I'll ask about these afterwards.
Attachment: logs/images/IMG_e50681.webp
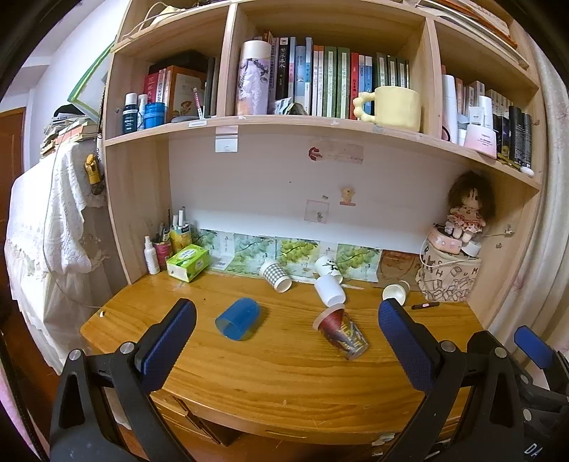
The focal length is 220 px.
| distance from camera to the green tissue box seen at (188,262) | 61.9 cm |
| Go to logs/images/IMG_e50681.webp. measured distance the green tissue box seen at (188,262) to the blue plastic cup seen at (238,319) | 28.1 cm |
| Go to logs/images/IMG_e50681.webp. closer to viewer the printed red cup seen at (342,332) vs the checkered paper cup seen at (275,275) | the printed red cup |
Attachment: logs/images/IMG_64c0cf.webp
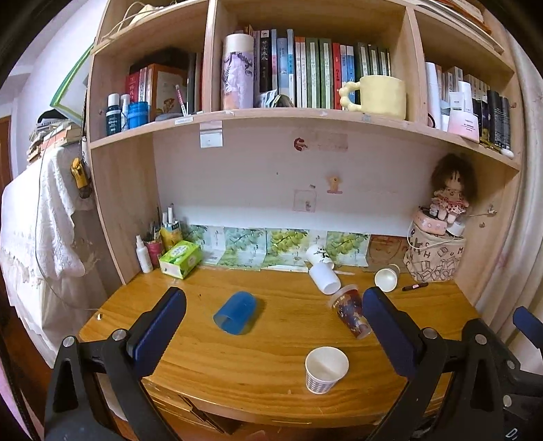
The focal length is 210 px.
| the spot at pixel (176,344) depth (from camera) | 37.9 cm |
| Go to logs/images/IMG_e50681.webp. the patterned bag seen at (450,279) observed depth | 52.1 cm |
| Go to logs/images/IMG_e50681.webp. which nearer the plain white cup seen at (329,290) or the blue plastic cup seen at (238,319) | the blue plastic cup |
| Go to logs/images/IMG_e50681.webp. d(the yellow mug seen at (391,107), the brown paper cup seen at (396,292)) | 46.6 cm |
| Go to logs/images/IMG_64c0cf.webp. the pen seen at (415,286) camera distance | 52.2 cm |
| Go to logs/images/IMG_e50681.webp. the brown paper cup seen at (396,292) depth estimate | 54.1 cm |
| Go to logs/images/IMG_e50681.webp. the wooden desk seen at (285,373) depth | 36.8 cm |
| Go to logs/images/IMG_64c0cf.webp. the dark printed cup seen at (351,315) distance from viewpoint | 40.8 cm |
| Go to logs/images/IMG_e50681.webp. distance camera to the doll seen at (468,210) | 48.6 cm |
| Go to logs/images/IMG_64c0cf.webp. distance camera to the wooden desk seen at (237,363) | 34.9 cm |
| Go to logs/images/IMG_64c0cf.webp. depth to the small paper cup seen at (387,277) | 52.7 cm |
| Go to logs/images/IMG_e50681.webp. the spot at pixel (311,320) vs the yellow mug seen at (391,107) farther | the spot at pixel (311,320) |
